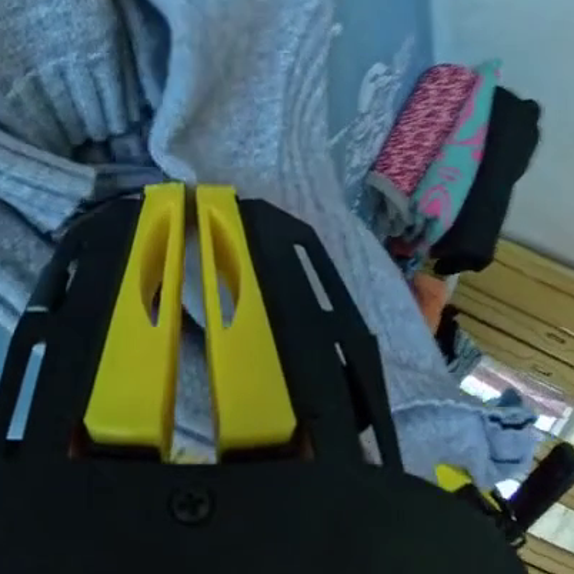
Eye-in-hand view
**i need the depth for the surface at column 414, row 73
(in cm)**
Approximately 92.9 cm

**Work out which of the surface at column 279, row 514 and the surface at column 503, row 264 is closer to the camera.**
The surface at column 279, row 514

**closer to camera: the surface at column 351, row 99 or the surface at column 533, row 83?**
The surface at column 351, row 99

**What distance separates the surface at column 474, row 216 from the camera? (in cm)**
Approximately 89.1 cm

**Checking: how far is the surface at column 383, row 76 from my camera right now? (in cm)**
Approximately 75.3 cm

